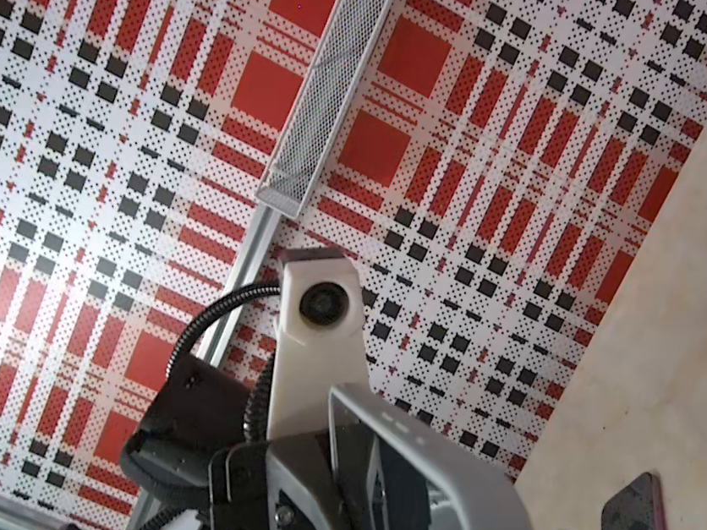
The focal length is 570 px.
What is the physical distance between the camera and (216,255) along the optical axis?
762 millimetres

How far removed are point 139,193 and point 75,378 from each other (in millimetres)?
249

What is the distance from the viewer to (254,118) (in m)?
0.721

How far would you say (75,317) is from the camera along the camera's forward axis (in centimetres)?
80.3

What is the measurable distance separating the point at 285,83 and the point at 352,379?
513 millimetres

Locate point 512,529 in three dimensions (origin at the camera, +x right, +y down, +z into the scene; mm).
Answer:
(23, 34, 77)

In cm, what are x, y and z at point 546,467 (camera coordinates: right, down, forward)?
(22.8, 22.0, 63.6)

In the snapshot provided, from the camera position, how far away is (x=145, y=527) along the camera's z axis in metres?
0.430

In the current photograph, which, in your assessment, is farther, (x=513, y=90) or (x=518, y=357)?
(x=518, y=357)

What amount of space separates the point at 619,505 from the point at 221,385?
1.135 feet

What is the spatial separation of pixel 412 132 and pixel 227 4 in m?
0.255

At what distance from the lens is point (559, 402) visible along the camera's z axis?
673 mm

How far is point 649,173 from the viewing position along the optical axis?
2.191 ft

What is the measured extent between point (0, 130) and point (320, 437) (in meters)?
0.687

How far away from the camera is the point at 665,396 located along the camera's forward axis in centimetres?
46.2

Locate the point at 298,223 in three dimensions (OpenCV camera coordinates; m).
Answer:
(-0.062, -0.050, 0.742)

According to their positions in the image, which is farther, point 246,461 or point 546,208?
point 546,208

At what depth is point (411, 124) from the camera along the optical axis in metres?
0.697

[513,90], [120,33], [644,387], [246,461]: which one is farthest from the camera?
[120,33]

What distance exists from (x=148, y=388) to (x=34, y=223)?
0.237m

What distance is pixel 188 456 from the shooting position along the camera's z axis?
32.3cm

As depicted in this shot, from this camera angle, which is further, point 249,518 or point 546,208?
point 546,208

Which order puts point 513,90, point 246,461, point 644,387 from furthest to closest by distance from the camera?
1. point 513,90
2. point 644,387
3. point 246,461
